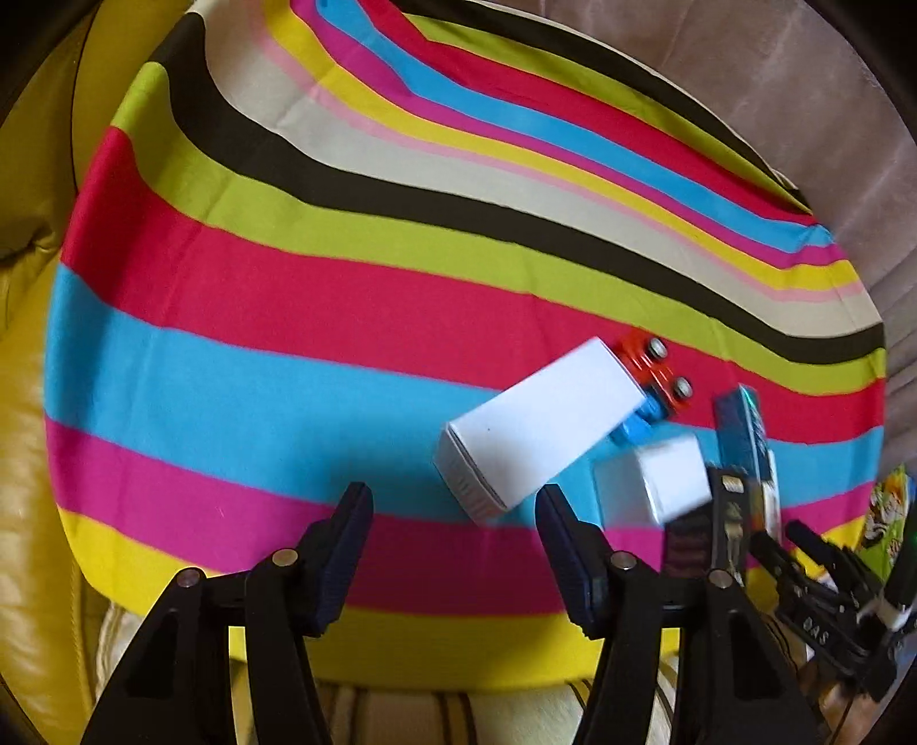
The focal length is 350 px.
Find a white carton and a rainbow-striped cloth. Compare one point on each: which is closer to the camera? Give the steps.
White carton: pixel (498, 454), depth ≈ 11.6 cm
Rainbow-striped cloth: pixel (345, 218), depth ≈ 19.4 cm
Compare the depths: 11.6 < 19.4
Closer: white carton
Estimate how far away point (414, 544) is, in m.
0.138
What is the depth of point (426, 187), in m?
0.223
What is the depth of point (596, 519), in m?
0.158
